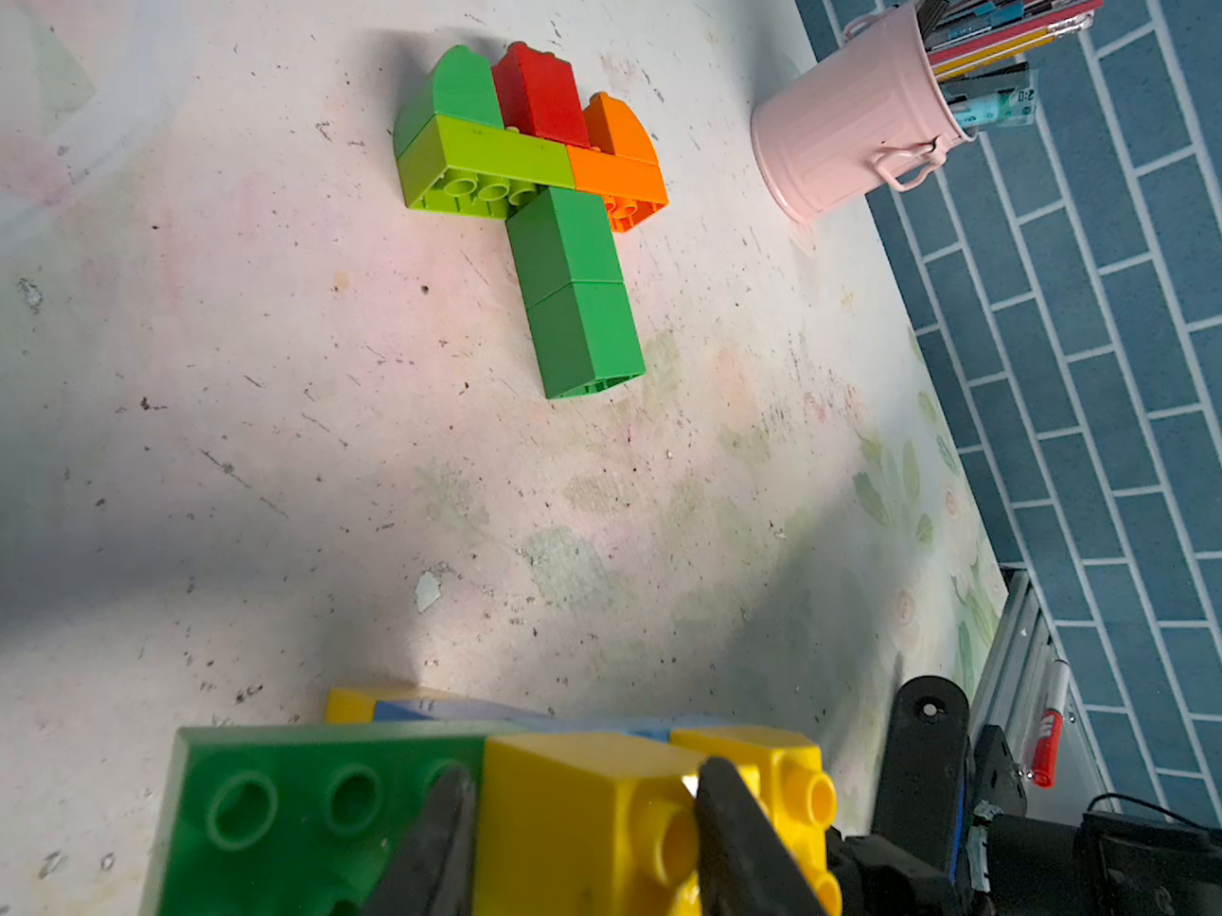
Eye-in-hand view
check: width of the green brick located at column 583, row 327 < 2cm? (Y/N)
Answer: N
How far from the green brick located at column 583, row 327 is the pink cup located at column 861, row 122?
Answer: Somewhere around 27.7cm.
